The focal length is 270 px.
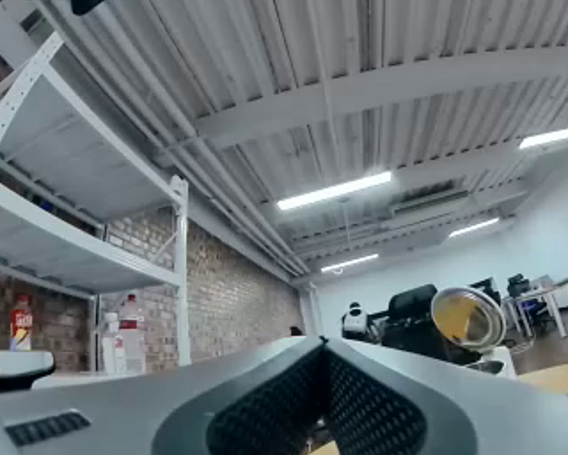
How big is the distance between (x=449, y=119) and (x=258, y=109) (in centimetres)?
208.3

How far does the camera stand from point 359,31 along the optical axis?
5.201 ft

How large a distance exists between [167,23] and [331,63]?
3.922ft

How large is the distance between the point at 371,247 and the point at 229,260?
253.2 centimetres

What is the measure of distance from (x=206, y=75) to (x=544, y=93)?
11.898 ft

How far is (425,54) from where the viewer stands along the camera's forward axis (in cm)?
172.9

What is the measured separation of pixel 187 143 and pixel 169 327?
1.330 m

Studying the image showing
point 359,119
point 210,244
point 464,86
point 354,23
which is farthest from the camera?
point 210,244

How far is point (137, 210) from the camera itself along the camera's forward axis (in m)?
1.380

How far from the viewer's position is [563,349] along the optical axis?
1.884 metres

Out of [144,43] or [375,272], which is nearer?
[144,43]

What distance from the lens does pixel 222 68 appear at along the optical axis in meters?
1.790

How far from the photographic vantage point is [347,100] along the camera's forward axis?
1856 millimetres

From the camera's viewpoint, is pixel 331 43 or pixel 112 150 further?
pixel 331 43

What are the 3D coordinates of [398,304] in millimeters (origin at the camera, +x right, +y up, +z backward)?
(672, -475, -1483)

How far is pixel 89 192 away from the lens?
3.872 ft

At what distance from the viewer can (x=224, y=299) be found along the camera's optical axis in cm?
283.6

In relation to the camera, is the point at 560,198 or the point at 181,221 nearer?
the point at 181,221

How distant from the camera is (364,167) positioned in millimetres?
3108

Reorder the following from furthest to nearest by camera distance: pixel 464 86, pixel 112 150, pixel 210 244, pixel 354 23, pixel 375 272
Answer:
pixel 375 272 → pixel 210 244 → pixel 464 86 → pixel 354 23 → pixel 112 150

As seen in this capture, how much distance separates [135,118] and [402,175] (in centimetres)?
291.9

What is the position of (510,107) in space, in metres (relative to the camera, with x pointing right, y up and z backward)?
(2.584, 1.385, -2.237)

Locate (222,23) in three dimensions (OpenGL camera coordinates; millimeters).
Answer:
(-448, 1313, -1492)
